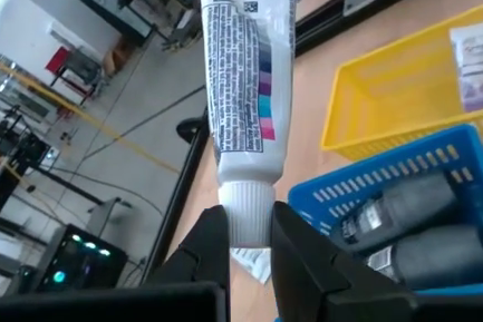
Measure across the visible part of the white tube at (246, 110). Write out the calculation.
Actual size ≈ 2.6 cm
Edges: (208, 109), (291, 112)
Size in pixels = √((291 − 208)² + (112 − 109)²) = 83 px
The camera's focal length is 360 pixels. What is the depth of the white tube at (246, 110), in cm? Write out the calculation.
Distance from the camera = focal length × actual size ÷ size in pixels = 360 × 2.6 ÷ 83 = 11.3 cm
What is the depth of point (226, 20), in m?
0.116
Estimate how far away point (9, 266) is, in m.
2.386
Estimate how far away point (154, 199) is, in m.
2.771
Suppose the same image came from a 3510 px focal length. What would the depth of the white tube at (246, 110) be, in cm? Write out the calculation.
Distance from the camera = focal length × actual size ÷ size in pixels = 3510 × 2.6 ÷ 83 = 110.0 cm
